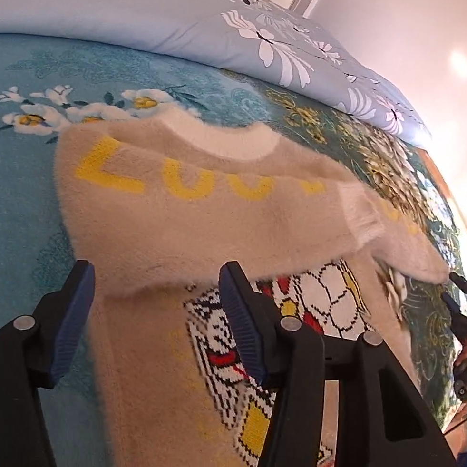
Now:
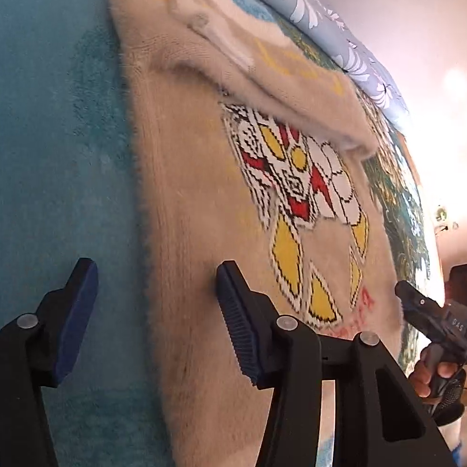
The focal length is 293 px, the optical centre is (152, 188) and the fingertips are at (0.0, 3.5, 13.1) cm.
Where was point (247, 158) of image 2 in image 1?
[215, 359]
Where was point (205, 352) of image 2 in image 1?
out of view
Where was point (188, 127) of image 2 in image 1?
[148, 356]
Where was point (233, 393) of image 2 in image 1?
out of view
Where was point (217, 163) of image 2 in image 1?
[177, 385]
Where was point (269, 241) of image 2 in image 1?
[235, 434]
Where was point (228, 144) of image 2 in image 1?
[192, 354]
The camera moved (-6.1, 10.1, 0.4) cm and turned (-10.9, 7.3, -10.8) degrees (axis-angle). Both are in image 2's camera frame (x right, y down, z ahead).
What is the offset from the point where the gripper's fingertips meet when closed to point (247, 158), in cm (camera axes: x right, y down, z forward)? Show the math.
In image 1: (215, 359)
Lens distortion: too large to triangulate
Depth ~ 18.5 cm
Right of the camera ~ 6.2 cm
Down from the camera ~ -2.0 cm
Offset = (right, down, depth) - fingertips = (6.2, -2.0, 18.5) - (0.0, 3.5, 13.1) = (6.2, -5.5, 5.4) cm
Is that point where the fingertips would close? no
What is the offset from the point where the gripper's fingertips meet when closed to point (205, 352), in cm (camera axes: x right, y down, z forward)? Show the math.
In image 1: out of view, so can't triangulate
Depth ~ 11.7 cm
Right of the camera ~ 2.4 cm
Down from the camera ~ 7.5 cm
Offset = (right, down, depth) - fingertips = (2.4, 7.5, 11.7) - (0.0, 3.5, 13.1) = (2.4, 4.0, -1.4) cm
Is that point where the fingertips would close? no
